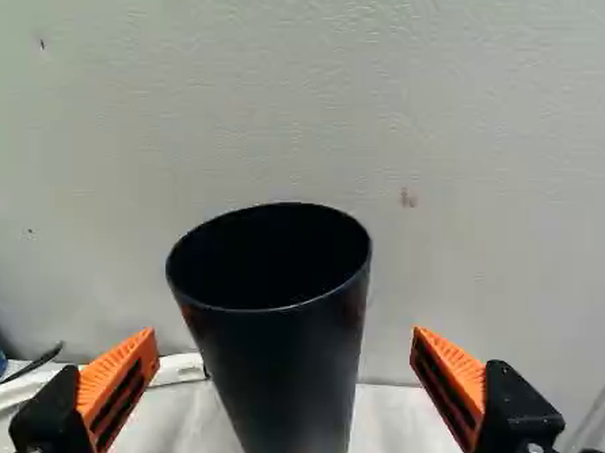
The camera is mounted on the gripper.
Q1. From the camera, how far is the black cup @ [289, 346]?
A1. 4.3 inches

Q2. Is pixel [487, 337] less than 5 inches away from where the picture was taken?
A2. No

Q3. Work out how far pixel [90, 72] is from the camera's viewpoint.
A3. 7.2 inches

